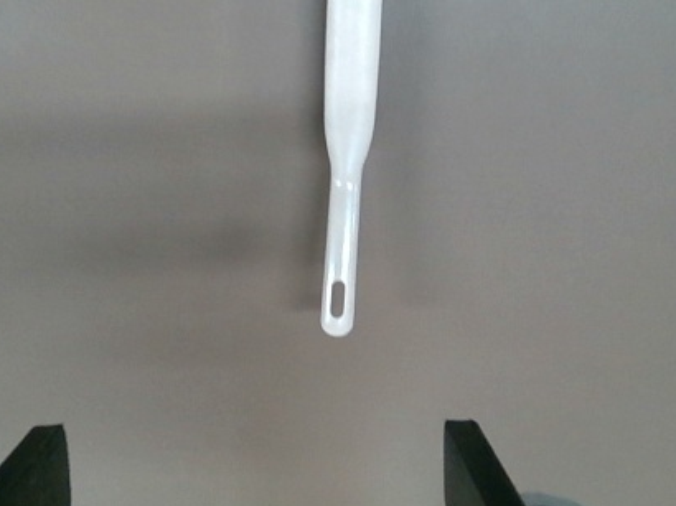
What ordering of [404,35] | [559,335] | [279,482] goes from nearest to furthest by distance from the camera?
[404,35], [559,335], [279,482]

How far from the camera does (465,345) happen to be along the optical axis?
584 millimetres

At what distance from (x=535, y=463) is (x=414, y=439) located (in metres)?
0.115

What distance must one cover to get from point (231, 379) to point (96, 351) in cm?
13.1

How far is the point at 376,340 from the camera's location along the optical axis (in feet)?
1.923

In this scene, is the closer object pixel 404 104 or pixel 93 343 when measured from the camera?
pixel 404 104

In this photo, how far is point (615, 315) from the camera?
57.0 cm

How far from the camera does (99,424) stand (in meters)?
0.628

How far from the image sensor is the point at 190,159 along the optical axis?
1.746 ft

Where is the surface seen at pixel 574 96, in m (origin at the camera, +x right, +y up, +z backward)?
(0.187, 0.124, -0.506)

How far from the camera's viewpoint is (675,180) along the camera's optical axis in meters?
0.527

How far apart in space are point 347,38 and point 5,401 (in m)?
0.481

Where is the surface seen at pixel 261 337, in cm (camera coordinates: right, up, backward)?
(-7.1, -7.6, -58.9)

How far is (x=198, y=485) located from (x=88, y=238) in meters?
0.274

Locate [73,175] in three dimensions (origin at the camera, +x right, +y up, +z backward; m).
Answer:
(-0.231, 0.067, -0.540)

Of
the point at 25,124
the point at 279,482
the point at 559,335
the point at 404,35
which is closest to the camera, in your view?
the point at 404,35

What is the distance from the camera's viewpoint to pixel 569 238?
1.795 feet

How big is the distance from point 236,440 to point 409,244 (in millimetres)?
259

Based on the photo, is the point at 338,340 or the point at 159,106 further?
the point at 338,340

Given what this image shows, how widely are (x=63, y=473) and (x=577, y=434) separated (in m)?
0.549

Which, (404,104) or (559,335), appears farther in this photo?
(559,335)

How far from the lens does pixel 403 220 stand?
54.6 centimetres

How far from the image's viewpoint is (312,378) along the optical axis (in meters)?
0.602
